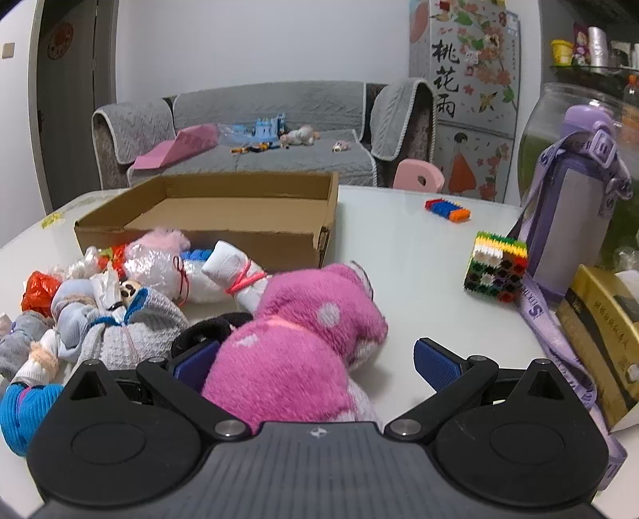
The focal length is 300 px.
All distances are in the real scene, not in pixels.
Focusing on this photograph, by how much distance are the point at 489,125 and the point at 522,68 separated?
39.2 centimetres

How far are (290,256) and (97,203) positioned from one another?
0.543m

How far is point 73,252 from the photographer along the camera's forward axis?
0.322 m

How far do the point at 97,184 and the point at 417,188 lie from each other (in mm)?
2169

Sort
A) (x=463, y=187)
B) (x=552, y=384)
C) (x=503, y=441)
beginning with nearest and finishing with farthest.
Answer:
(x=503, y=441)
(x=552, y=384)
(x=463, y=187)

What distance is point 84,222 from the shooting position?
277mm

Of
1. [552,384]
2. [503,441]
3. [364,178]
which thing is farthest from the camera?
[364,178]

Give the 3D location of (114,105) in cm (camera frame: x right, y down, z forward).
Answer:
(-100.1, -81.5, 102.6)

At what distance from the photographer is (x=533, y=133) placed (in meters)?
0.331

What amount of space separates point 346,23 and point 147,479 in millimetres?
1948

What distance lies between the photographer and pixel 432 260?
314 mm

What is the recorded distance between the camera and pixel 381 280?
280 millimetres

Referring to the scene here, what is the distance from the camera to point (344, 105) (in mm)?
1431

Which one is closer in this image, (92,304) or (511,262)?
(92,304)

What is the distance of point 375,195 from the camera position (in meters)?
0.496

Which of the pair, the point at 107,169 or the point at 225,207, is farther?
the point at 107,169

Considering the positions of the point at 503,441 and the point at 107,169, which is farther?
the point at 107,169

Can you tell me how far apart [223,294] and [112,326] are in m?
0.083

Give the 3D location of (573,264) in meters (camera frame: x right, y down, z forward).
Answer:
(0.230, -0.007, 0.195)

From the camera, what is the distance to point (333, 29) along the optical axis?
4.270 feet

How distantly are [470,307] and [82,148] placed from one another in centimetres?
246.9

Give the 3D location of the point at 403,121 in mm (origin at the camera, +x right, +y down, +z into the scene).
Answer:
(312, -555, 967)

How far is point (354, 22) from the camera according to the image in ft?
4.165
